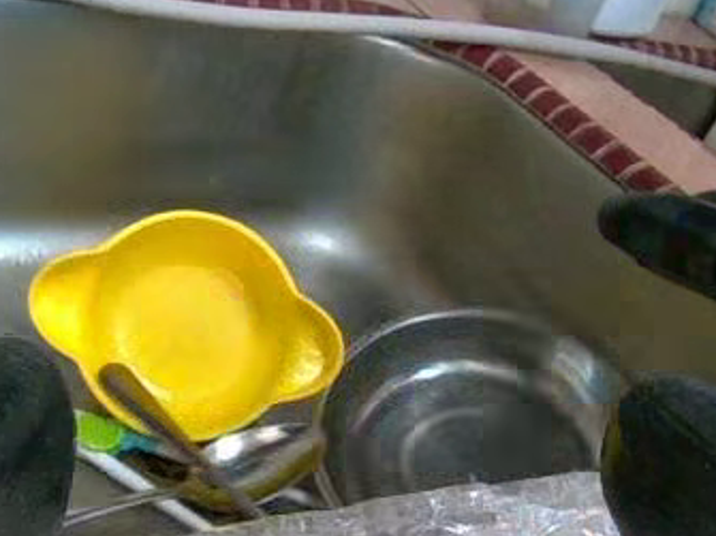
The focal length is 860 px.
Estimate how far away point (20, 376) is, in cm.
9.3
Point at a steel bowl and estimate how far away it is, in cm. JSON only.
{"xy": [464, 396], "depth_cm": 43.9}
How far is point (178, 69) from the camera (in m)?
0.427
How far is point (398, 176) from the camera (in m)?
0.502
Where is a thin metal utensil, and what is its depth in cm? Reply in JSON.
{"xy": [118, 379], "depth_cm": 40.3}
